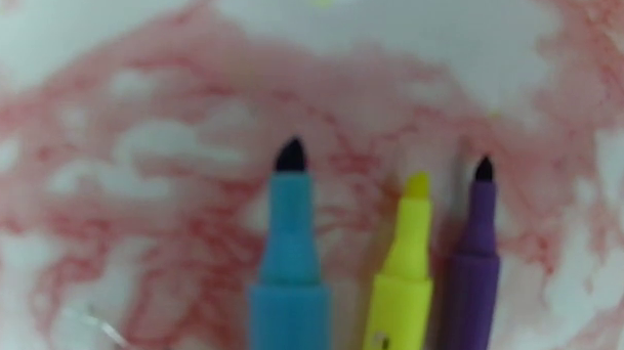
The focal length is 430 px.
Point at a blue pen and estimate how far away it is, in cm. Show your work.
Pixel: (289, 307)
Edge pixels: (249, 335), (330, 335)
Size in pixels = 330 − 249 = 81 px
Actual size ≈ 1.4 cm
Depth = focal length × actual size / size in pixels = 430 × 1.4 / 81 = 7.4 cm
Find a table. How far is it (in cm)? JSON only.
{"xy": [65, 217], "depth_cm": 9.1}
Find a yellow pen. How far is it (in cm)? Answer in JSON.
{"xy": [405, 257], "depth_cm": 9.9}
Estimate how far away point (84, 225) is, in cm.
9.2
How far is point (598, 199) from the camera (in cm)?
12.7
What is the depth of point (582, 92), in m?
0.122
